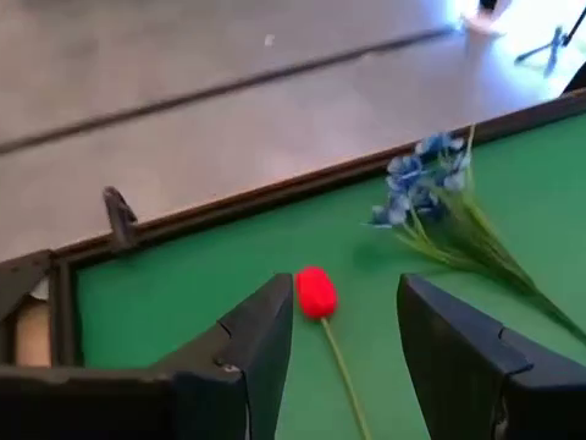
[request] Range to the spot at 206,408?
A) 1.9in
B) 3.2in
C) 5.7in
D) 1.1in
[reply] A
[request] How far is the spot at 258,319 from where the picture was taken?
A) 3.0in
B) 1.9in
C) 4.9in
[reply] A
[request] Is the red bud located at 315,293 at less than 20in from the camera?
A) No
B) Yes
[reply] B
[request] How far does the spot at 10,37 lie from the point of view of this shot?
A) 43.5in
B) 82.3in
[reply] B
[request] From where the camera stands, is the spot at 194,285 or the spot at 137,141 closer?
A) the spot at 194,285
B) the spot at 137,141
[reply] A
